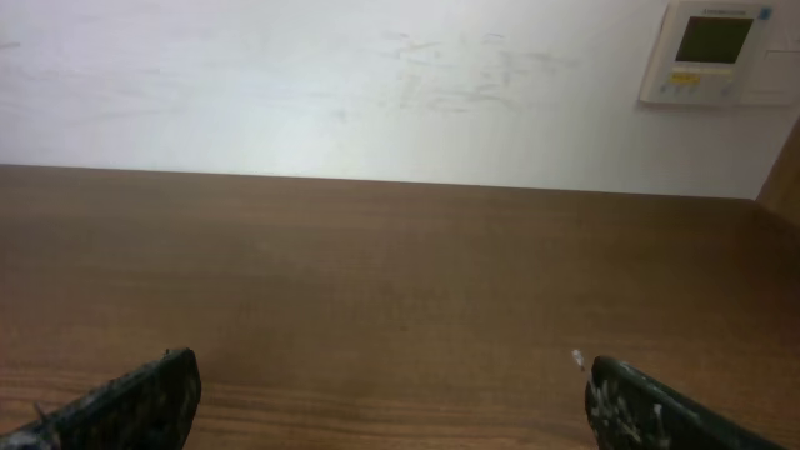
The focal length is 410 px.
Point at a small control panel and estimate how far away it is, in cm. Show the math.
Position in the image: (713, 50)
Opposite edges: (654, 49), (759, 55)
Span in pixels = sqrt((759 - 654)^2 + (55 - 49)^2) = 105 px
Real span: about 14.7 cm
Distance from the camera = focal length * real span / span in pixels = 410 * 14.7 / 105 = 57.4 cm
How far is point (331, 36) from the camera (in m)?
0.538
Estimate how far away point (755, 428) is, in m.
0.279
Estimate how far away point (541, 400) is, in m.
0.290
